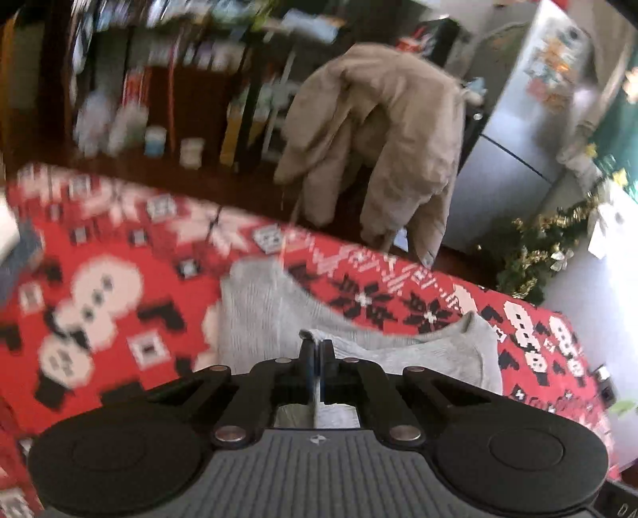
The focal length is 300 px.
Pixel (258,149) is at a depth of 1428 millimetres.
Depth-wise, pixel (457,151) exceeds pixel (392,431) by 671 millimetres.
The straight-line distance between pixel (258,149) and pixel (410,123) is 1002 millimetres.
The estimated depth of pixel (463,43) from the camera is 1115 millimetres.
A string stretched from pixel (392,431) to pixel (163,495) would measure 51 millimetres.
